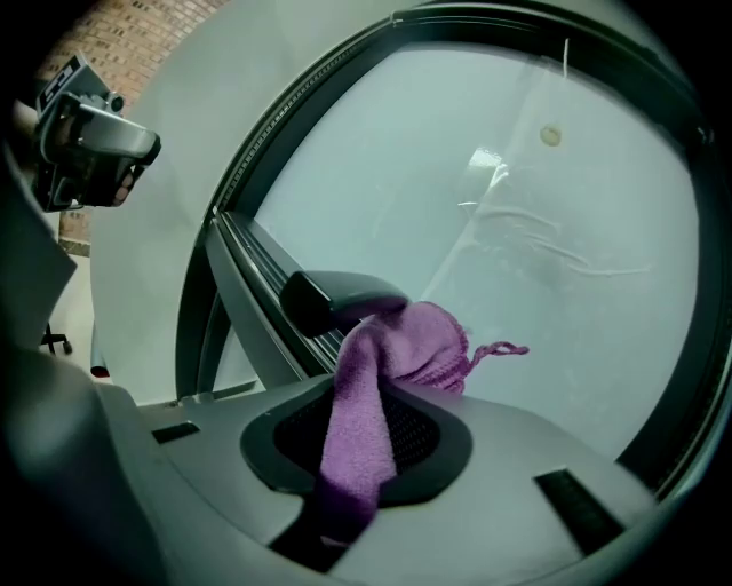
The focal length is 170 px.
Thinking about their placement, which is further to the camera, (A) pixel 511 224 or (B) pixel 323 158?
(B) pixel 323 158

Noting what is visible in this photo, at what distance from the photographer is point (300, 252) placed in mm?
278

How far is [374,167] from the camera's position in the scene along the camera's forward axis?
22.8cm

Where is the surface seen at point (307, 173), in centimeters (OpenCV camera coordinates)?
(-12.0, -24.0, 29.8)

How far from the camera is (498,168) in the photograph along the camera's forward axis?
0.148 metres

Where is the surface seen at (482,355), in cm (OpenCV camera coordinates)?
(11.3, 6.2, 14.5)

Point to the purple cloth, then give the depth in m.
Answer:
[395,356], 0.100 m

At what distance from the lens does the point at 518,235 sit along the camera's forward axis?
139 millimetres

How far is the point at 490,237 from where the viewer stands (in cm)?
15.3

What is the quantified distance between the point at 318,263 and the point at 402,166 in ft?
0.611

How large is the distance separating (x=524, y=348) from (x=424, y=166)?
0.790 ft

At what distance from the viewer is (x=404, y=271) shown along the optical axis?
193mm

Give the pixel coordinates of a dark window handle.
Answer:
(340, 297)

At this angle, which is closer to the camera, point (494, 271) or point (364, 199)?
point (494, 271)

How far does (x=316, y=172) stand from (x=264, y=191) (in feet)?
0.455

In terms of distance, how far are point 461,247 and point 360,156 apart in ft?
0.732

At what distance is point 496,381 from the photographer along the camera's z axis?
134mm

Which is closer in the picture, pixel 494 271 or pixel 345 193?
pixel 494 271

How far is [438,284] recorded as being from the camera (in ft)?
0.570
